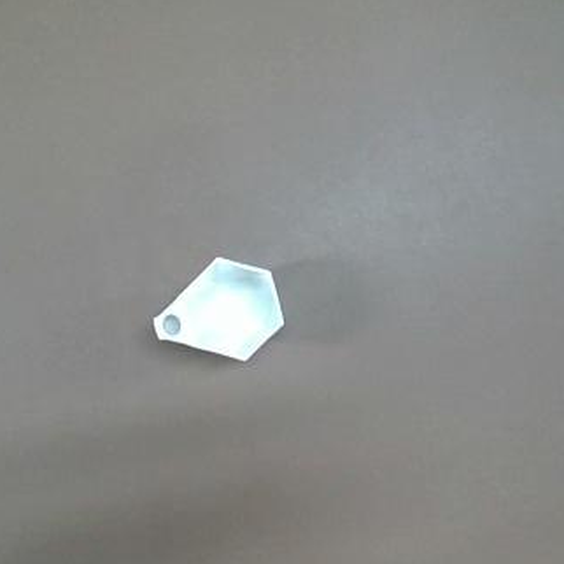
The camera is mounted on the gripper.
> What width must the gripper clear to close on the cup? No need to be exact. Tell me briefly.
Probably around 9 cm.
